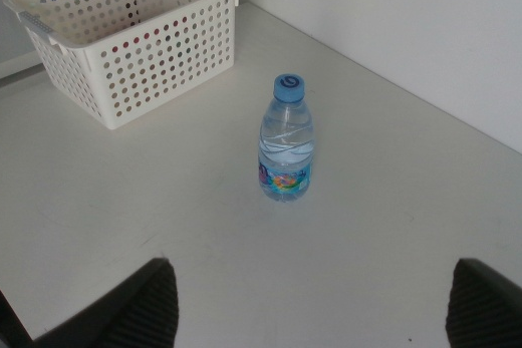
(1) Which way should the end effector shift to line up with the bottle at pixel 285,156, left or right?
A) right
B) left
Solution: B
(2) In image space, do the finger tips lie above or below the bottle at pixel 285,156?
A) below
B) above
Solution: A
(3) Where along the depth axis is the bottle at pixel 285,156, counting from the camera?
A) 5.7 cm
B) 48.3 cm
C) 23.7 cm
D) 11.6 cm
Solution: B
